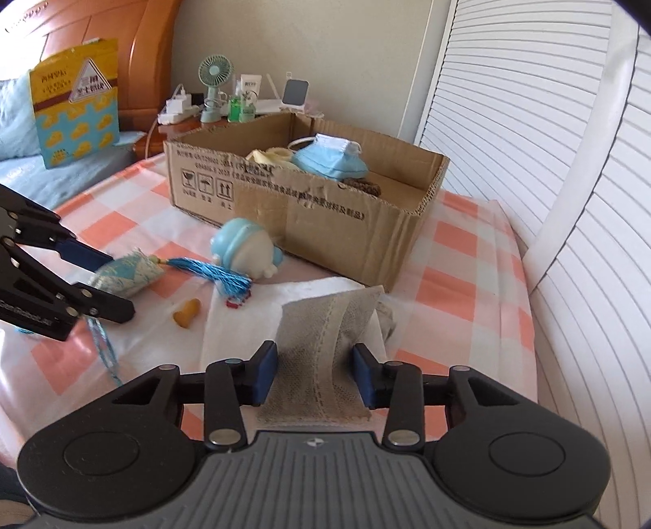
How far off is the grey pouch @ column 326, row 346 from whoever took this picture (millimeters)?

125 millimeters.

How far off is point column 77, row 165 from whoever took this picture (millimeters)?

549 millimeters.

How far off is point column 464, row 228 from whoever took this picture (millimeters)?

361 millimeters.

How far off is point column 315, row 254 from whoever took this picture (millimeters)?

248 millimeters.

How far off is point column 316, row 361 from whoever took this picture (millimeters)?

126 millimeters.

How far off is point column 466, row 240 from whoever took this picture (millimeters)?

339 millimeters.

